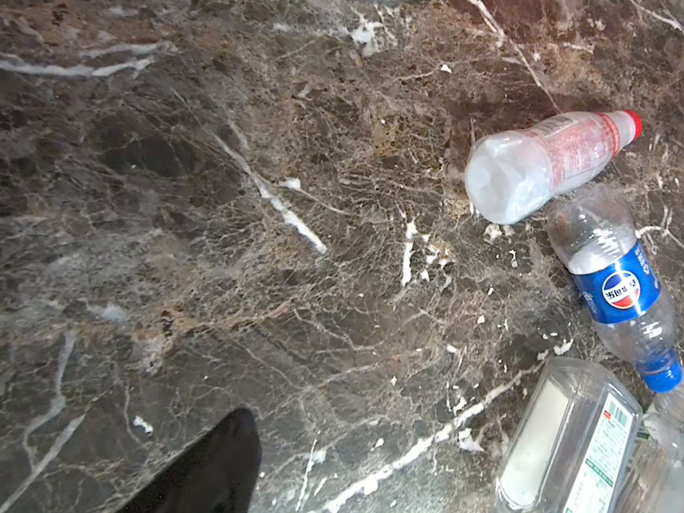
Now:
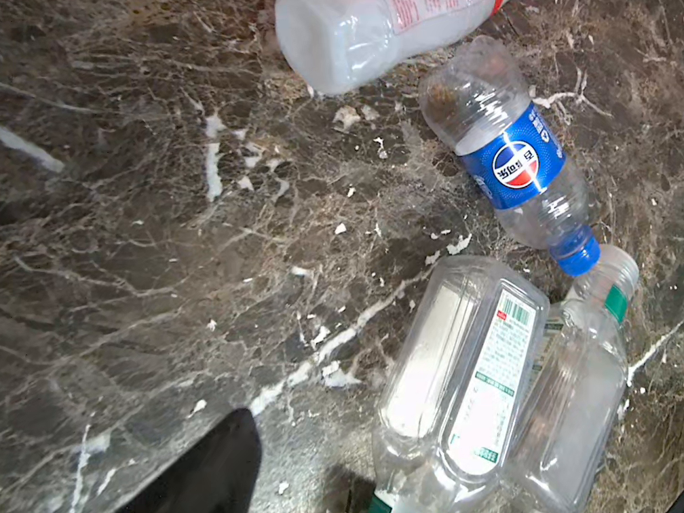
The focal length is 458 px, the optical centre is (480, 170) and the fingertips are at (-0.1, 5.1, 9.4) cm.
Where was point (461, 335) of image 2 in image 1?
[559, 427]
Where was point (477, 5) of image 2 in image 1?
[601, 164]
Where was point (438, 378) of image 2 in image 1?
[541, 461]
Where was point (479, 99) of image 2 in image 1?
[599, 234]
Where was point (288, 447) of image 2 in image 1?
[430, 493]
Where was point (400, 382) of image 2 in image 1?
[511, 457]
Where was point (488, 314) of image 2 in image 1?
[594, 412]
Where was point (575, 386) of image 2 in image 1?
[651, 498]
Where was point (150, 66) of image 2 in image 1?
[380, 184]
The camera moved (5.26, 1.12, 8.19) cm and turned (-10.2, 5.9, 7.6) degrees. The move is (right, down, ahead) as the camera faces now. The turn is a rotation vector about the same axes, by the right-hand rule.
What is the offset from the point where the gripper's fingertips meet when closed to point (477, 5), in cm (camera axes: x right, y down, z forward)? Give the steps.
Same point in image 1: (601, 164)
Lens distortion: small
Without the rotation = (601, 164) rotated by (10.2, -5.9, -7.6) degrees = (546, 70)
Disparity in x = 546 - 477 = 69 px
Pixels from centre = 546 - 480 = 66 px
Depth = (focal length * move right - pixels from centre * move ahead) / disparity = (458 * 5.26 - 66 * 8.19) / 69 = (2409.08 - 540.54) / 69 = 1868.54 / 69 = 27.1 cm
Right of the camera ~ -0.2 cm
Down from the camera ~ -9.1 cm
From the fingertips = (right, down, depth) - fingertips = (-0.2, -9.1, 27.1) - (-0.1, 5.1, 9.4) = (-0.1, -14.2, 17.7) cm
Would the fingertips close on that exact spot? no
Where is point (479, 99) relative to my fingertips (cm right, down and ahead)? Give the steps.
Same point in image 1: (599, 234)
Lens distortion: small
Without the rotation = (599, 234) rotated by (10.2, -5.9, -7.6) degrees = (551, 139)
Disparity in x = 551 - 479 = 72 px
Pixels from centre = 551 - 480 = 71 px
Depth = (focal length * move right - pixels from centre * move ahead) / disparity = (458 * 5.26 - 71 * 8.19) / 72 = (2409.08 - 581.49) / 72 = 1827.59 / 72 = 25.4 cm
Right of the camera ~ -0.1 cm
Down from the camera ~ -3.7 cm
From the fingertips = (right, down, depth) - fingertips = (-0.1, -3.7, 25.4) - (-0.1, 5.1, 9.4) = (0.0, -8.8, 16.0) cm
Would the fingertips close on that exact spot? no
